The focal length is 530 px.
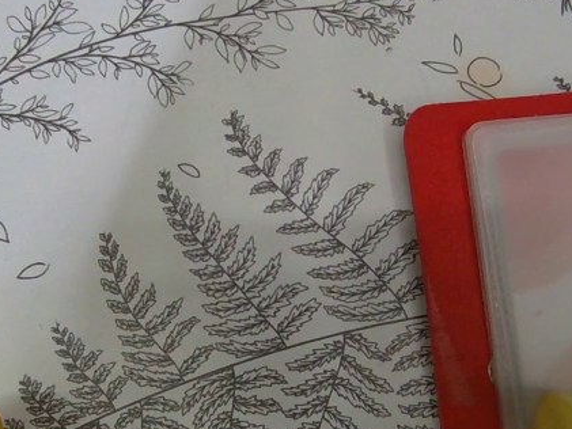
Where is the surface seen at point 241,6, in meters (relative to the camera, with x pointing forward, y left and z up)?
(0.123, 0.010, 0.048)

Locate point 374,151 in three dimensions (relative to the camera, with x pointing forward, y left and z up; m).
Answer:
(0.115, -0.019, 0.013)

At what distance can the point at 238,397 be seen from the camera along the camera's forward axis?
10.3cm

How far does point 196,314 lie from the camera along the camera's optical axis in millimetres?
106

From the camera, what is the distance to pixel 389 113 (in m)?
0.12

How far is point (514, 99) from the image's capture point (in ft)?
0.36

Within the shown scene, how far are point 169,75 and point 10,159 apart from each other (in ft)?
0.13

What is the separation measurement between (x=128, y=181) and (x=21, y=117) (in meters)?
0.03

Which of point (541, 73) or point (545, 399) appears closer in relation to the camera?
point (545, 399)

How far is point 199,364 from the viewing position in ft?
0.34

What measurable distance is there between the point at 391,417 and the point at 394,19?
0.282 ft

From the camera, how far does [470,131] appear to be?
110 millimetres

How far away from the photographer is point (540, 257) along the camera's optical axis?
0.347ft

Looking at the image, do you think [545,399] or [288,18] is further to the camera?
[288,18]

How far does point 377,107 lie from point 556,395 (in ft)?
0.21

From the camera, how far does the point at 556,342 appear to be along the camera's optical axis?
10.3 centimetres

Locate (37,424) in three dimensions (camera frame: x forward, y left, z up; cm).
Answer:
(10.1, 4.9, -4.2)

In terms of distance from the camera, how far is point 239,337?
0.10 meters

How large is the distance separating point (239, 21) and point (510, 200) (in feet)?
0.23
